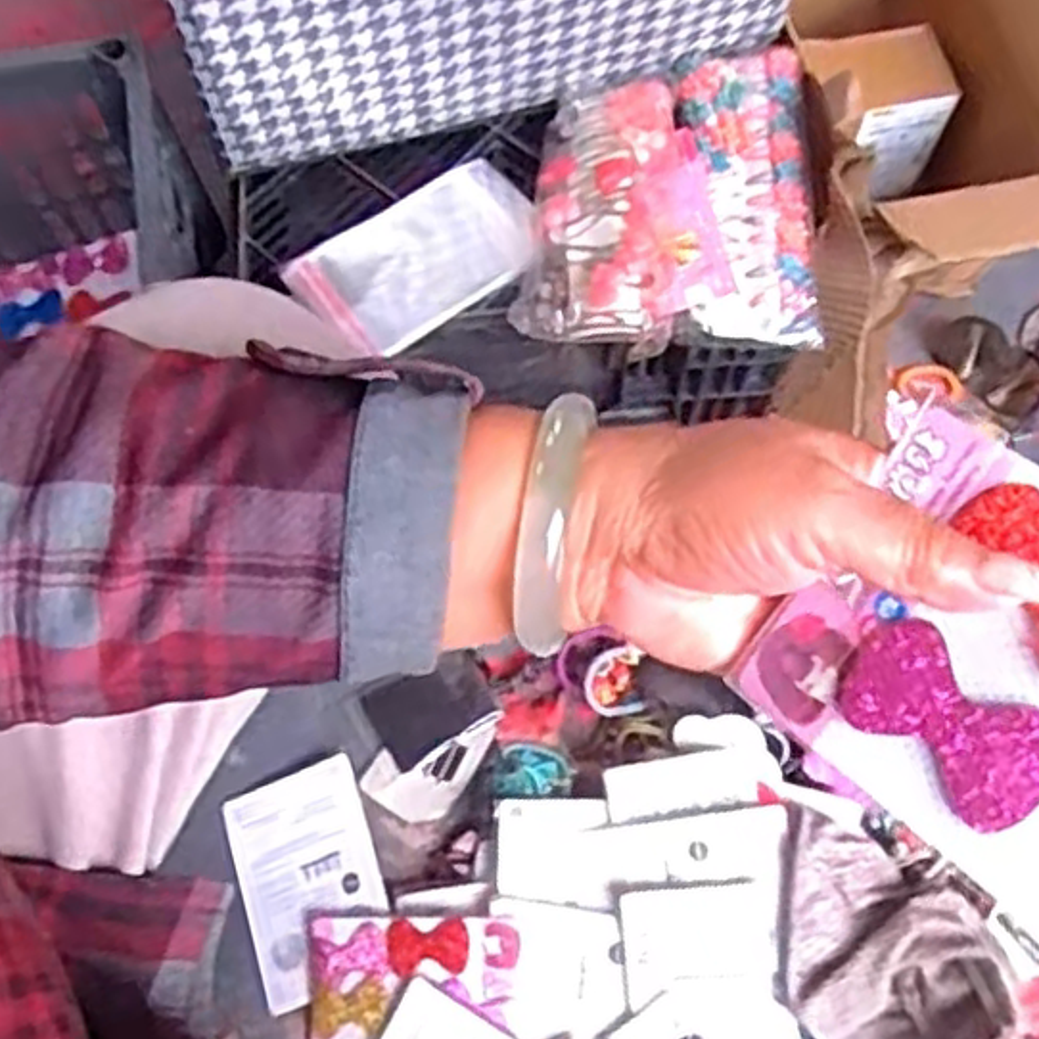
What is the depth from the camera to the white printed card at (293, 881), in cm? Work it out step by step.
Opposite edges: (249, 791), (302, 1010)
Physical size across the view ~ 15.1 cm
Size in pixels = sqrt((302 - 249)**2 + (1010 - 791)**2) = 225 px
Focal length ~ 1100 px
Depth = focal length * physical size / size in pixels = 1100 * 15.1 / 225 = 73.8 cm
